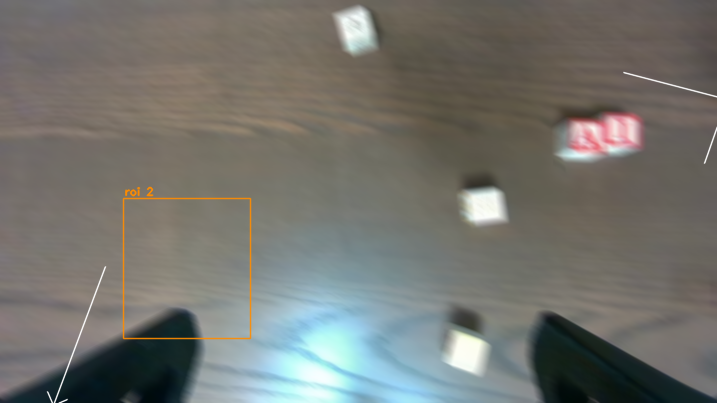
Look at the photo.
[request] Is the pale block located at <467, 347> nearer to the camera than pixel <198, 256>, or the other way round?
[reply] The pale block located at <467, 347>.
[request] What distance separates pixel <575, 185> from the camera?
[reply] About 14.1 inches.
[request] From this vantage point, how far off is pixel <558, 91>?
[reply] About 14.5 inches.
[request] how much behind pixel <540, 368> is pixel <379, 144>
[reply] About 11.5 inches.
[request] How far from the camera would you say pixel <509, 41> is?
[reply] About 14.9 inches.
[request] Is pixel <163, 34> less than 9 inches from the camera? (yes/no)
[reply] No.
